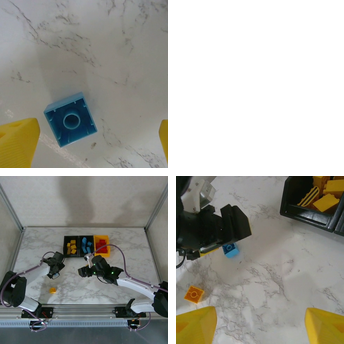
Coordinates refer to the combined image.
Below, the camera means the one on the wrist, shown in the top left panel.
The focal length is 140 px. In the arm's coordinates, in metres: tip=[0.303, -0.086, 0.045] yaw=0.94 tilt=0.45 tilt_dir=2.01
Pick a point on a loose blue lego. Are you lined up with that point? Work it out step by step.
Loose blue lego: at (70, 119)
Where the gripper would land: (95, 118)
Offset right in the image ≈ -0.019 m
Offset up in the image ≈ -0.001 m
Image right, in the arm's axes = (cos(yaw), sin(yaw)) = (cos(0.94), sin(0.94)) = (0.590, 0.808)
Image up, in the arm's axes = (-sin(yaw), cos(yaw)) = (-0.808, 0.590)
Move = offset right × image right + offset up × image up = -0.019 × (0.590, 0.808) + (-0.001) × (-0.808, 0.590) = (-0.010, -0.016) m
Target = tip + move = (0.303, -0.086) + (-0.010, -0.016) = (0.293, -0.102) m
Length of the move = √((-0.010)² + (-0.016)²) = 0.019 m
Lined up (within 0.02 m)? 0.019 < 0.02, so yes
